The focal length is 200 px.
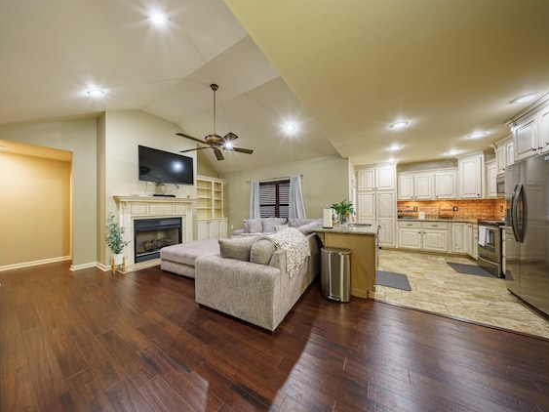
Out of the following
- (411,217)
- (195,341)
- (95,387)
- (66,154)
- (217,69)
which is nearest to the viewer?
(95,387)

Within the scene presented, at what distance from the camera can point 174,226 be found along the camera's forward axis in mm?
4868

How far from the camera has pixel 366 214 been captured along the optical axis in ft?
19.6

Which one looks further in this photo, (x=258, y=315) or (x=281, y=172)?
(x=281, y=172)

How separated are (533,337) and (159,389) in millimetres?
3318

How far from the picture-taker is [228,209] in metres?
7.31

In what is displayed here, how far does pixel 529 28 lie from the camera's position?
145 centimetres

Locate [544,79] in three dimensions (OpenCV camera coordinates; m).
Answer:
(2.59, -1.22, 2.07)

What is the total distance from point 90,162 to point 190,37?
351 cm

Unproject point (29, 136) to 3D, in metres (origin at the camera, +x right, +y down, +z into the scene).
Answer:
(-4.41, -1.25, 3.30)

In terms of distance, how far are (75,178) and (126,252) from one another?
1.83 m

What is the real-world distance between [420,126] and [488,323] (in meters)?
2.63

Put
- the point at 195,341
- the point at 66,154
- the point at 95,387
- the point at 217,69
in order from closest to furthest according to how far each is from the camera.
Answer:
the point at 95,387, the point at 195,341, the point at 217,69, the point at 66,154

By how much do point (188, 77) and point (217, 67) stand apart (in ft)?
1.98

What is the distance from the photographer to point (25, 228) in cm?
385

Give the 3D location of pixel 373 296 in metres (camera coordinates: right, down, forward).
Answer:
(1.34, 1.24, 2.79)

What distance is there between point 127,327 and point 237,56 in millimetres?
3692

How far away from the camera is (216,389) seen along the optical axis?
1344 millimetres

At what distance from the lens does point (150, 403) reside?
122cm

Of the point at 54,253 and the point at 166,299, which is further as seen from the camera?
the point at 54,253

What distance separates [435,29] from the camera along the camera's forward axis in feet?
4.65

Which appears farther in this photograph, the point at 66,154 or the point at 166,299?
the point at 66,154

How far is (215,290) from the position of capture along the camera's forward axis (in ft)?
7.48
